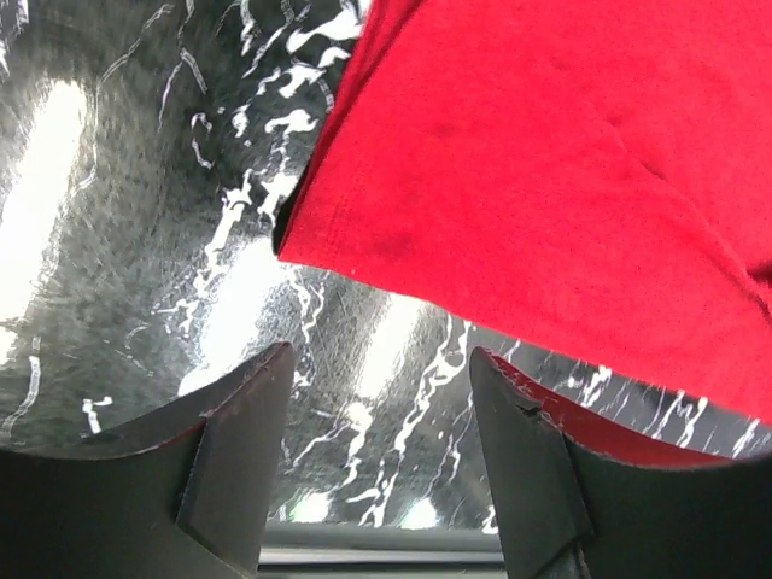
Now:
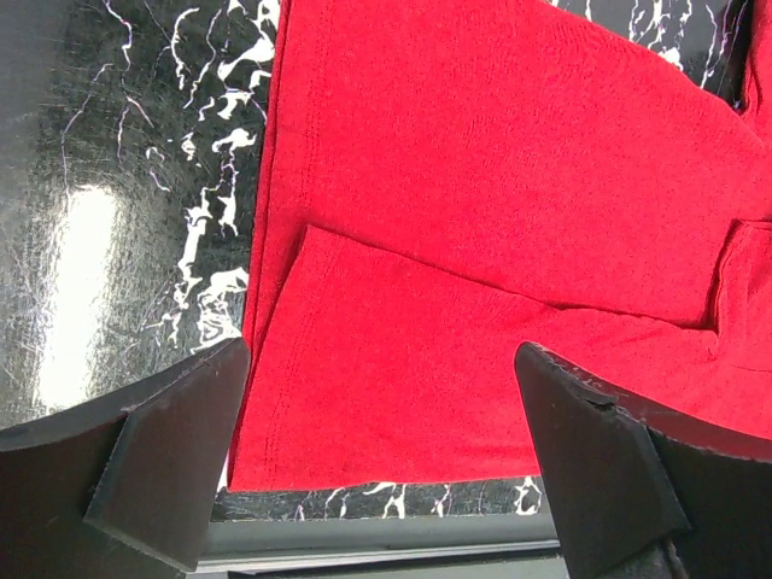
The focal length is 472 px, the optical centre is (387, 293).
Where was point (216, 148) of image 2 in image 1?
[270, 128]
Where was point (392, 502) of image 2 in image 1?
[372, 510]
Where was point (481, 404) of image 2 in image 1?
hidden
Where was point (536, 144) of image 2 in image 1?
[593, 179]
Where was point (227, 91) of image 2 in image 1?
[294, 65]
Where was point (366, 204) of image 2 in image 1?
[414, 215]
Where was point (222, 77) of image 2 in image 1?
[292, 49]
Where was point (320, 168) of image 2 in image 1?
[376, 169]
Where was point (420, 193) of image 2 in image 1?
[470, 212]
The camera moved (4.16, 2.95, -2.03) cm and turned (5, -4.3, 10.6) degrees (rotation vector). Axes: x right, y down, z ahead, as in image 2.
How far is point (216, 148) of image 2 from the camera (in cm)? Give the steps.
In image 1: (270, 128)
Lens distortion: small
With the camera's turn undone = (270, 128) rotated by (-5, 4.3, -10.6) degrees = (286, 195)
Shift in x = 286 - 216 = 70 px
Pixels from centre = 286 - 387 = -101 px
Depth = (focal length × move right - pixels from centre × move ahead) / shift = (472 × 4.16 - (-101) × (-2.03)) / 70 = (1963.52 - 205.03) / 70 = 1758.49 / 70 = 25.1 cm
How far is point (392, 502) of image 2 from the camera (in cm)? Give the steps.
In image 1: (372, 510)
Lens distortion: small
With the camera's turn undone = (372, 510) rotated by (-5, 4.3, -10.6) degrees = (454, 558)
Shift in x = 454 - 392 = 62 px
Pixels from centre = 454 - 387 = 67 px
Depth = (focal length × move right - pixels from centre × move ahead) / shift = (472 × 4.16 - 67 × (-2.03)) / 62 = (1963.52 - (-136.01)) / 62 = 2099.53 / 62 = 33.9 cm
